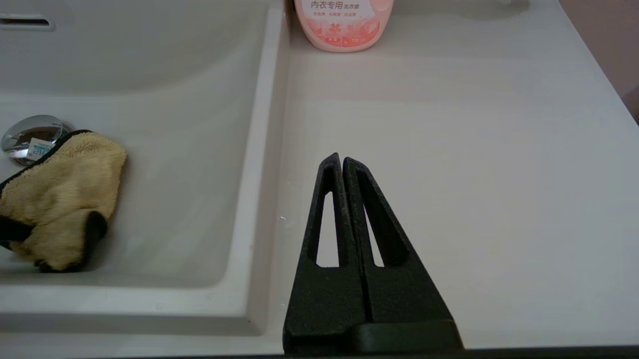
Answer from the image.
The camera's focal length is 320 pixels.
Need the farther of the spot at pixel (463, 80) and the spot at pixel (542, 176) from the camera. The spot at pixel (463, 80).
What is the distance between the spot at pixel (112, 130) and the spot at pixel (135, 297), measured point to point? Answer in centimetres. 28.3 cm.
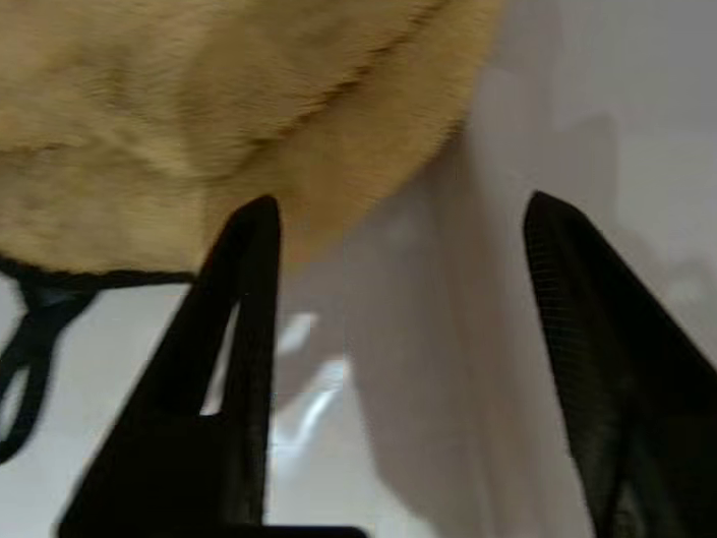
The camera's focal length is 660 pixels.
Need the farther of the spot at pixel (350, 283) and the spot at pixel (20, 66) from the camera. The spot at pixel (350, 283).
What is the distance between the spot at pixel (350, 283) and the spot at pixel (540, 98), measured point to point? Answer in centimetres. 10.1 cm.
